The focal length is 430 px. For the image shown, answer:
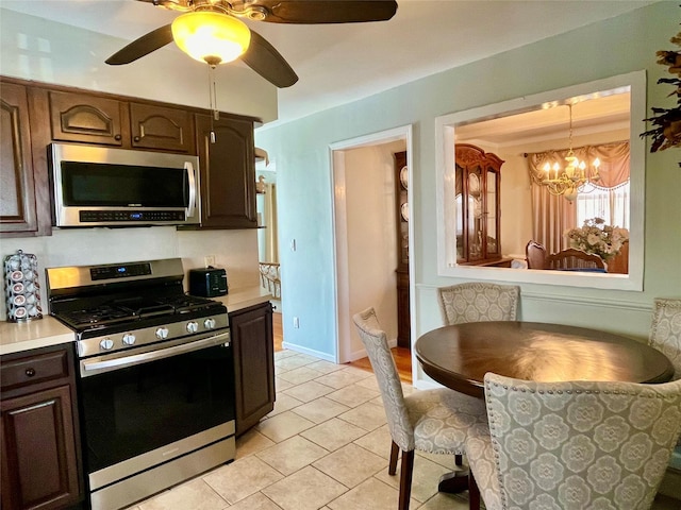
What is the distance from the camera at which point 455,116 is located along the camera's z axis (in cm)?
316

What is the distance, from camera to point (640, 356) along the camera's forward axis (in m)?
1.88

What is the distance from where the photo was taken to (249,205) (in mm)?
3191

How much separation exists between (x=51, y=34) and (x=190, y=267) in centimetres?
158

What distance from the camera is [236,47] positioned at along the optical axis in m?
1.60

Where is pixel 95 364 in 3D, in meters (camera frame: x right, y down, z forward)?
(-1.18, 0.53, 2.06)

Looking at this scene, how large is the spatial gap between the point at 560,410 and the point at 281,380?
304 centimetres

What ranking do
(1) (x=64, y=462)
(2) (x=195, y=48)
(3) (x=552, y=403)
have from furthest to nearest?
(1) (x=64, y=462) > (2) (x=195, y=48) > (3) (x=552, y=403)

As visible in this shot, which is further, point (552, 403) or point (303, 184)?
point (303, 184)

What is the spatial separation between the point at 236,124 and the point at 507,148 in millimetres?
4580

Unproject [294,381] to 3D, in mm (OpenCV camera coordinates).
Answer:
(-419, 1152, 3871)

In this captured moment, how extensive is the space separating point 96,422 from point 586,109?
17.0 feet

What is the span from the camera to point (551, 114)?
4.74m

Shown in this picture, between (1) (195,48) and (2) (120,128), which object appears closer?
(1) (195,48)

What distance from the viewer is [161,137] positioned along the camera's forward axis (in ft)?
8.88

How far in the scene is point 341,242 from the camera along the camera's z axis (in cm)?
427

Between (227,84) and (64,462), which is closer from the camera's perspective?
(64,462)

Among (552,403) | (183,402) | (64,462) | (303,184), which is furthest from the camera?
(303,184)

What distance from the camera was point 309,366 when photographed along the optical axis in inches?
169

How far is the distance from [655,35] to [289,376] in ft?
11.8

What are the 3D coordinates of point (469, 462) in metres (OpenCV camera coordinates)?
(0.54, 0.86, 1.78)

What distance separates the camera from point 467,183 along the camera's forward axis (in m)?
5.02

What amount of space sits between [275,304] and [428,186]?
4562 mm
